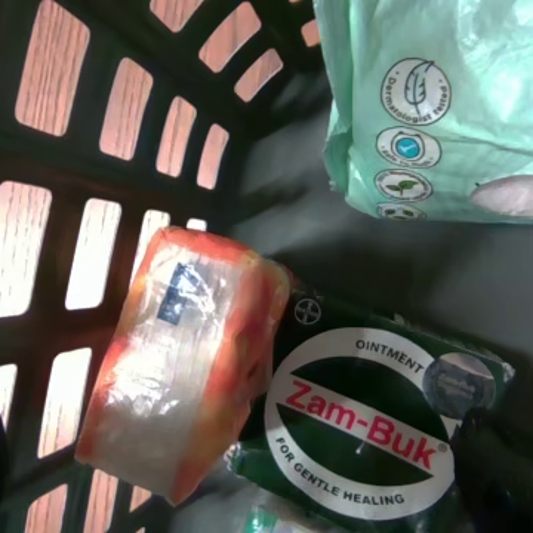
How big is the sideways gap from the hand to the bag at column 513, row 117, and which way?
Right 0.060 metres
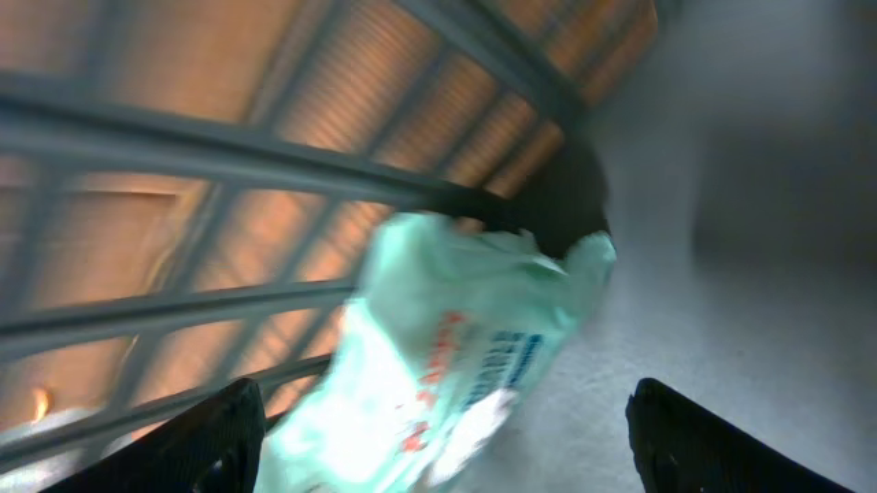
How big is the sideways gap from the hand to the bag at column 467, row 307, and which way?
Right 0.007 metres
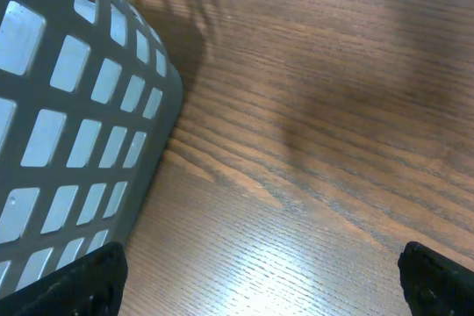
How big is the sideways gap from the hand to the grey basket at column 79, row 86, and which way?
Left 0.081 metres
